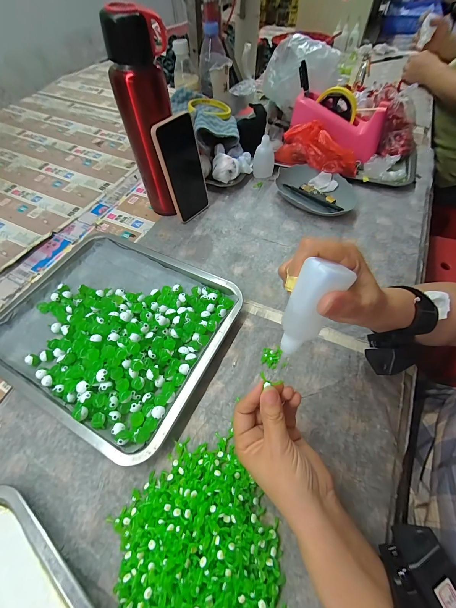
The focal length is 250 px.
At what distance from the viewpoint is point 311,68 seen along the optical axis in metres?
0.487

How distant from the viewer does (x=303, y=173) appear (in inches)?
20.41

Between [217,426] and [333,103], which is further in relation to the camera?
[333,103]

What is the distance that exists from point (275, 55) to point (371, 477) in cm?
75.3

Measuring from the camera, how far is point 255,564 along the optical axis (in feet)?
0.738

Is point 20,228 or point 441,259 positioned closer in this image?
point 20,228

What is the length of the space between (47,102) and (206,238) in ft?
2.682

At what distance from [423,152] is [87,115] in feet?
2.982

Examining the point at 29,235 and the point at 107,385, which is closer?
the point at 107,385

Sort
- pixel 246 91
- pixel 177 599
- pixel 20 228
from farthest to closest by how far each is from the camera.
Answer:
1. pixel 246 91
2. pixel 20 228
3. pixel 177 599

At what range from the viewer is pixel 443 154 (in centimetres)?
79.9

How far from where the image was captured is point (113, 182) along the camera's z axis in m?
0.567

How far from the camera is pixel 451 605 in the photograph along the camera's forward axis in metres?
0.182

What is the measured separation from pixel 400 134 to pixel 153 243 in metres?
0.560

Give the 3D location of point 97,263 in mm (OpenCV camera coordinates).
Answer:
(-227, -71, 433)

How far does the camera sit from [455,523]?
205 mm

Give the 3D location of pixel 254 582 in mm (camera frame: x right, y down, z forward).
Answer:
(23, 241, 216)

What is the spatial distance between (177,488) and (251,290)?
26.8cm

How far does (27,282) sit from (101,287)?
0.128 meters

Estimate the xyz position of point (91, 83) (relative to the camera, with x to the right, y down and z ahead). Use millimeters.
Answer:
(-465, -750, 848)

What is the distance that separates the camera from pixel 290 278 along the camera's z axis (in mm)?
190

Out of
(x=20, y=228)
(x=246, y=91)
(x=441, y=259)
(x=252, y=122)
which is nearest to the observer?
(x=20, y=228)

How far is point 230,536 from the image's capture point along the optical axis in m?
0.231
